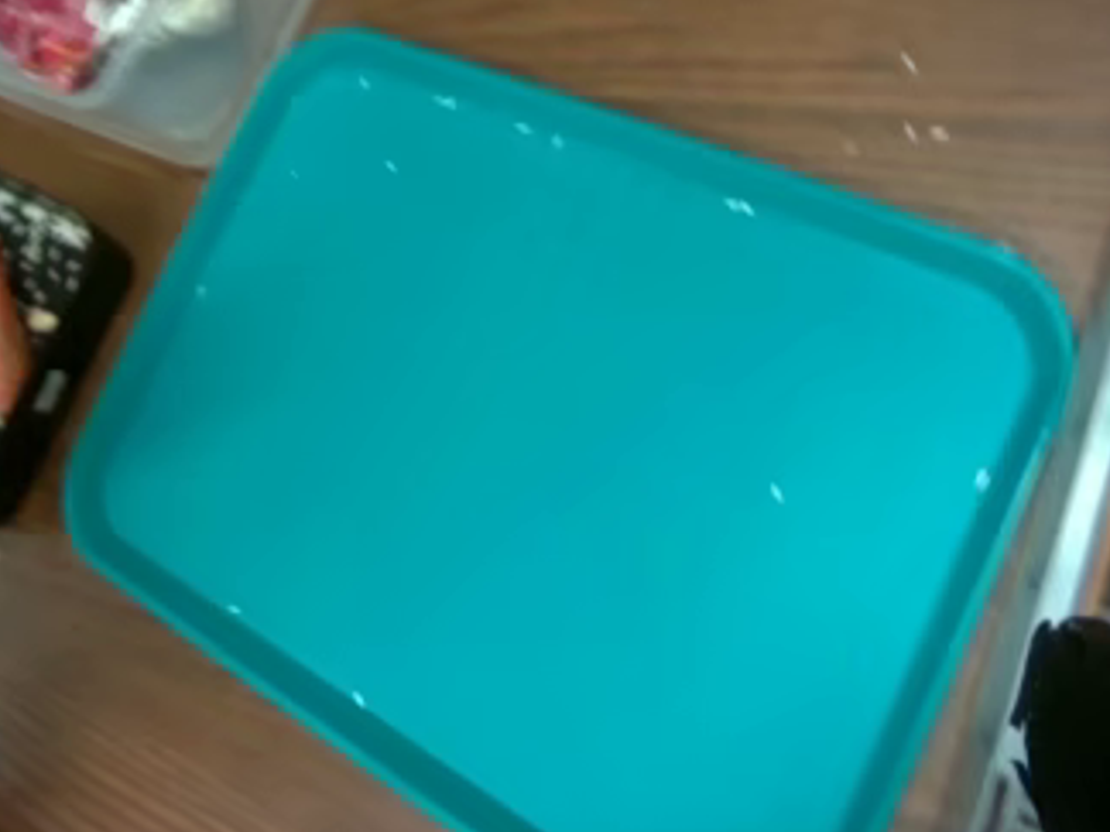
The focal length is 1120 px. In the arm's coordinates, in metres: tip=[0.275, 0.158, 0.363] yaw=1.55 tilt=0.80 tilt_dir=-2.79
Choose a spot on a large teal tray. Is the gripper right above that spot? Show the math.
Large teal tray: pixel (553, 467)
Spot straight below the gripper: (844, 629)
Error right in the picture ≈ -0.117 m
Error up in the picture ≈ 0.068 m
Picture right, in the arm's axes = (cos(yaw), sin(yaw)) = (cos(1.55), sin(1.55)) = (0.021, 1.000)
Picture up, in the arm's axes = (-sin(yaw), cos(yaw)) = (-1.000, 0.021)
Move = error right · picture right + error up · picture up = -0.117 · (0.021, 1.000) + 0.068 · (-1.000, 0.021) = (-0.070, -0.116) m
New position = tip + move = (0.275, 0.158) + (-0.070, -0.116) = (0.205, 0.042) m
Length of the move = √((-0.070)² + (-0.116)²) = 0.135 m
Lined up (within 0.02 m)? 0.135 ≥ 0.02, so no
